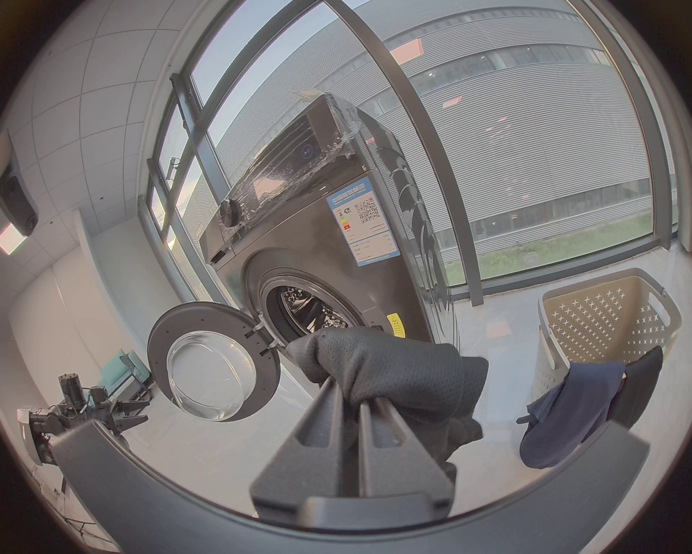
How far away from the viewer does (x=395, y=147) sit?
1.286ft

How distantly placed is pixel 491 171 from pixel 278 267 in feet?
3.310

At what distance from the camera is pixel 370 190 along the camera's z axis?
222 mm

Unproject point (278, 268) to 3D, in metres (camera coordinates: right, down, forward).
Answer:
(-0.148, -0.015, 0.393)

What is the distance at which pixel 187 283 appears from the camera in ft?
9.896

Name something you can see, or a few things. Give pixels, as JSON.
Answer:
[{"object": "blue cloth", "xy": [576, 418]}, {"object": "basket", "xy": [612, 316]}]

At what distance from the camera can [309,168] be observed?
0.744ft

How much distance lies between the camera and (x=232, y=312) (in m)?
0.515

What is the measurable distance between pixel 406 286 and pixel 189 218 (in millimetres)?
2930

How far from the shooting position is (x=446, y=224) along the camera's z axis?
2.829 ft

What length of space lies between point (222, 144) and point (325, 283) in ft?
5.853

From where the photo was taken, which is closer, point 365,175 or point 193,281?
point 365,175

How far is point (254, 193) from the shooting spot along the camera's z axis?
297 mm

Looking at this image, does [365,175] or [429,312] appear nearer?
[365,175]

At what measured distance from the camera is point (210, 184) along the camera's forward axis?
128.3 centimetres

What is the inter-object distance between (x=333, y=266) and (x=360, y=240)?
0.232ft

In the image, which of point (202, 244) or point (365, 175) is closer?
point (365, 175)

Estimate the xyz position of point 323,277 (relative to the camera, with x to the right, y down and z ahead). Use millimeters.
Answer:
(-44, 3, 346)
